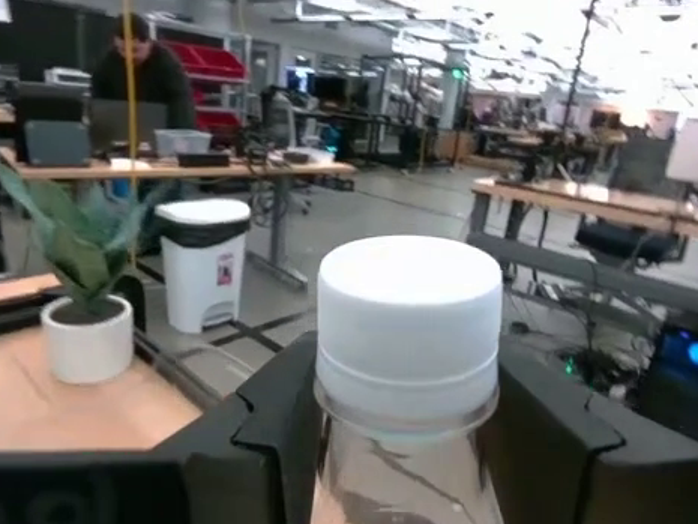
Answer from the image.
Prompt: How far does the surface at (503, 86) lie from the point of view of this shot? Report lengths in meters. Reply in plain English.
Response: Roughly 4.923 m.

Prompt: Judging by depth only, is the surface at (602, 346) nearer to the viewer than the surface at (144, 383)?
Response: No

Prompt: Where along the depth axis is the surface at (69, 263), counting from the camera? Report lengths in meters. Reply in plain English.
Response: The depth is 0.516 m.

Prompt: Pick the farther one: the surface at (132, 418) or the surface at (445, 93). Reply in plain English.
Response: I'd go with the surface at (445, 93).

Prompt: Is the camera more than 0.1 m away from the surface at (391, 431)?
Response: No

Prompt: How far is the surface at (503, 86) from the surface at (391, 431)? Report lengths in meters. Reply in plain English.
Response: I get 5.400 m.

